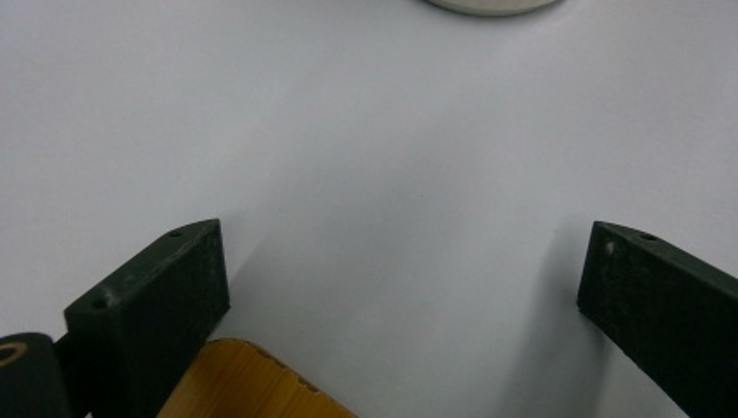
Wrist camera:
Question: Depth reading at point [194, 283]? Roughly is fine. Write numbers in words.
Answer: Seventy-two millimetres.

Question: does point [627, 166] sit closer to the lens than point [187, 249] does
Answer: No.

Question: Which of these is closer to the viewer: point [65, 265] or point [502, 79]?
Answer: Point [65, 265].

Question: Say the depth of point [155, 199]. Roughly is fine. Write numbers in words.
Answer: One hundred nine millimetres.

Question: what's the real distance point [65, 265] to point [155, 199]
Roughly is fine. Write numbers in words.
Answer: Twenty-eight millimetres.

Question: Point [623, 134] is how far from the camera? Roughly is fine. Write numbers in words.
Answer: One hundred seventeen millimetres.

